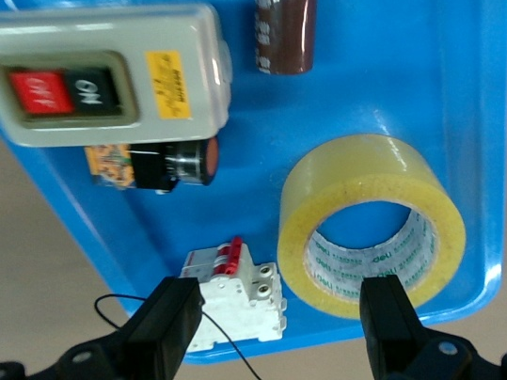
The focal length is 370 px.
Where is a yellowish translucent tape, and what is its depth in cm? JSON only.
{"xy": [372, 222], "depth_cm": 26.1}
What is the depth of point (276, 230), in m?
0.262
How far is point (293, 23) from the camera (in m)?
0.169
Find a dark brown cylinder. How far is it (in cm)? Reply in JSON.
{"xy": [285, 26], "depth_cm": 16.8}
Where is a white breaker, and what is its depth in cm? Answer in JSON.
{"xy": [235, 300], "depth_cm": 24.3}
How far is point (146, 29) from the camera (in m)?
0.146
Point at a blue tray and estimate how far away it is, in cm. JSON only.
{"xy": [470, 41], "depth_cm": 18.0}
